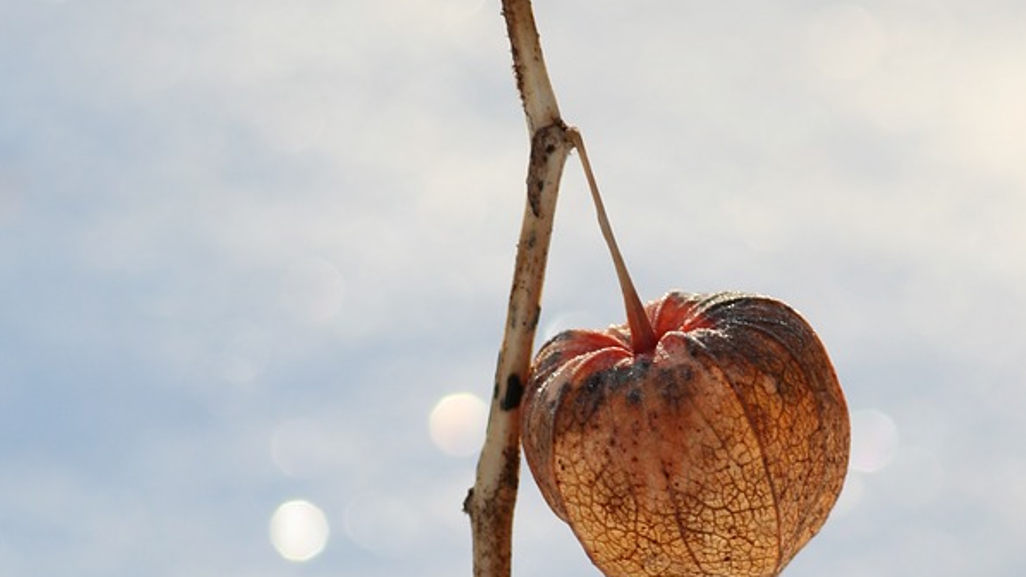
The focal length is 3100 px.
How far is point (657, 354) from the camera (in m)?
0.416
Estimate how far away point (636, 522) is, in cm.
41.3
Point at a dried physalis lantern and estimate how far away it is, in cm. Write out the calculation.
Position in the image: (690, 442)
Endpoints: (583, 332), (794, 552)
Apparent size = √((794 − 583)² + (552 − 332)²) = 305 px
Physical size ≈ 4.1 cm
Distance = focal length × physical size ÷ apparent size = 3100 × 4.1 ÷ 305 = 41.7 cm
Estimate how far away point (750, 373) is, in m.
0.412
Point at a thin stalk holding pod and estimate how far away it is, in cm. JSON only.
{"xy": [526, 303], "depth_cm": 42.0}
